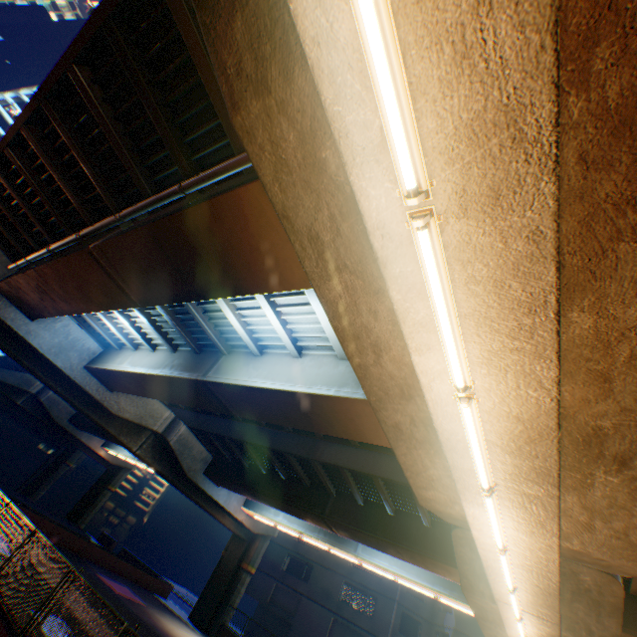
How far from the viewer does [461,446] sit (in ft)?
15.9

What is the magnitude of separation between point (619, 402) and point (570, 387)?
1.71ft

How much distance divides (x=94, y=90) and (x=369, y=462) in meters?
16.0

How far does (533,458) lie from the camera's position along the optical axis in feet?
14.1

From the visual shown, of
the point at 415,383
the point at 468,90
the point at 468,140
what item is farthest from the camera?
the point at 415,383

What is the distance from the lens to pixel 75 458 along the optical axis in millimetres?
51188

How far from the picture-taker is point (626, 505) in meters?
5.07

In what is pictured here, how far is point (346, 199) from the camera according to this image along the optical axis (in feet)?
12.0

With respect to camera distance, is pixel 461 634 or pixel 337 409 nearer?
pixel 337 409

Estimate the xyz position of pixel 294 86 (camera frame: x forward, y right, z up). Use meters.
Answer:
(3.12, -0.24, 2.28)

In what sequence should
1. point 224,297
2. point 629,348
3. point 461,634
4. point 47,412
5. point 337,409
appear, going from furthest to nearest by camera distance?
point 47,412
point 461,634
point 337,409
point 224,297
point 629,348

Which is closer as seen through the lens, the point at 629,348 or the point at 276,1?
the point at 276,1

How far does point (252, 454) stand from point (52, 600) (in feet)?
45.1

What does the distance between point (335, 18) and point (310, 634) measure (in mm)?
42736

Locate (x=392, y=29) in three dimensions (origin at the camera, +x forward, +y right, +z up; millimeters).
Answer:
(2061, 480, 1871)

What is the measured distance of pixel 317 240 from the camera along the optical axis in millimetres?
4223

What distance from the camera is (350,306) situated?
4754mm

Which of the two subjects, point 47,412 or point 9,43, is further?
point 9,43

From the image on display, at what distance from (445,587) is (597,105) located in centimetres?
2240

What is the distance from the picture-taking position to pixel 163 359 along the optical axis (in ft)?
46.1

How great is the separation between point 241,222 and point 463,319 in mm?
4148

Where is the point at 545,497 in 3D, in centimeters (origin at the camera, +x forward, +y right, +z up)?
(477, 341, -268)

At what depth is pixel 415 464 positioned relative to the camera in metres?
7.13
